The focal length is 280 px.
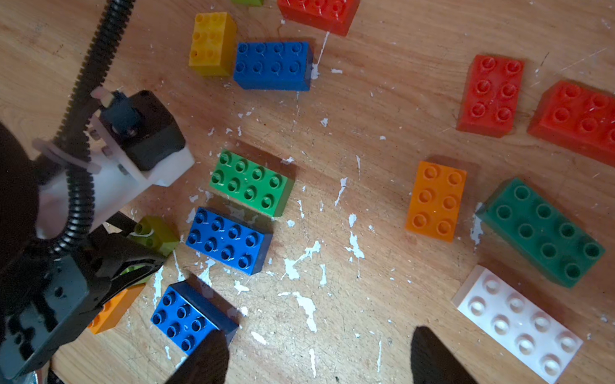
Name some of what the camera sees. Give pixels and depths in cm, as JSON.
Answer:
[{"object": "white brick", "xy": [517, 324], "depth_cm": 17.2}, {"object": "orange brick", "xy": [437, 200], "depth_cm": 19.3}, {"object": "dark green brick", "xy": [542, 232], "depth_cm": 17.3}]

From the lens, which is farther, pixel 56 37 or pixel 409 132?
pixel 56 37

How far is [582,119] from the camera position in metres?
0.169

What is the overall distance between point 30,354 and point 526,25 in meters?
0.382

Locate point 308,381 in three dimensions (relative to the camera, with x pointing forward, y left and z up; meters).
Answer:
(0.223, -0.001, -0.136)

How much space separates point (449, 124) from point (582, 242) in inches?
4.29

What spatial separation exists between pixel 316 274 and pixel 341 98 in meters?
0.139

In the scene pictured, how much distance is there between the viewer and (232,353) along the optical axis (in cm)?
24.2

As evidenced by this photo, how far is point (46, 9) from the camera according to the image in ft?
1.166

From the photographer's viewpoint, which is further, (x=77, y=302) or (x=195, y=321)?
(x=195, y=321)

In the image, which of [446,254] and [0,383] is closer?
[446,254]

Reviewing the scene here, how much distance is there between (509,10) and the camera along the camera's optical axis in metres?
0.210

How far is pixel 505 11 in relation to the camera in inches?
8.29

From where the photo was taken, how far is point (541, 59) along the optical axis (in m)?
0.200

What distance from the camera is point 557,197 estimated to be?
0.621 ft

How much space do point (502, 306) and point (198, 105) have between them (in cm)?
29.2

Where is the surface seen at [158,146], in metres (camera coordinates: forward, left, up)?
(0.176, 0.090, 0.026)

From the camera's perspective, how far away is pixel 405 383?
20.4 cm
